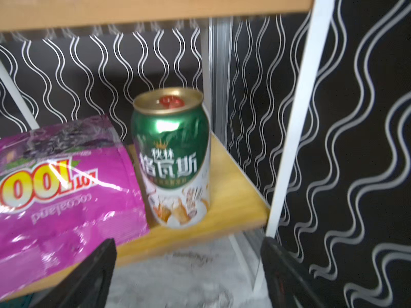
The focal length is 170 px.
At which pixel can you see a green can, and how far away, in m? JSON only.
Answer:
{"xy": [172, 157], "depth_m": 0.121}

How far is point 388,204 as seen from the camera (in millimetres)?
173

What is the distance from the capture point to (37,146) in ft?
0.513

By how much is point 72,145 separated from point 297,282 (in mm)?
200

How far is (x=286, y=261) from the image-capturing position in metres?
0.079

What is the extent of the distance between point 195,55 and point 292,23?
0.226 meters

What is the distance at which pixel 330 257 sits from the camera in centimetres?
24.5

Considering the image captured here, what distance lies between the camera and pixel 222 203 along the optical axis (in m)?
0.200

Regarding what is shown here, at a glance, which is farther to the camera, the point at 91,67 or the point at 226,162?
the point at 91,67

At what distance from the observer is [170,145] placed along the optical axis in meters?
0.116

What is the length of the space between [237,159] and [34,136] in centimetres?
39.0

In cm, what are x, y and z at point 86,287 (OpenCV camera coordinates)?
(-4.6, 4.9, 6.4)

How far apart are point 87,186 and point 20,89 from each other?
13.59 inches

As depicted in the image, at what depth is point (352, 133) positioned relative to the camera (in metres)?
0.187

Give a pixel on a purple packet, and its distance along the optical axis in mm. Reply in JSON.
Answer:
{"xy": [43, 186], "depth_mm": 129}

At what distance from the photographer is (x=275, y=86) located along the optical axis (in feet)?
0.904

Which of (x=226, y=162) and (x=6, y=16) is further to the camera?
(x=226, y=162)

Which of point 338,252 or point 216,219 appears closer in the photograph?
point 216,219

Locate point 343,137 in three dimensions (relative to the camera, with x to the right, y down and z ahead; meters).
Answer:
(0.143, -0.017, 0.196)
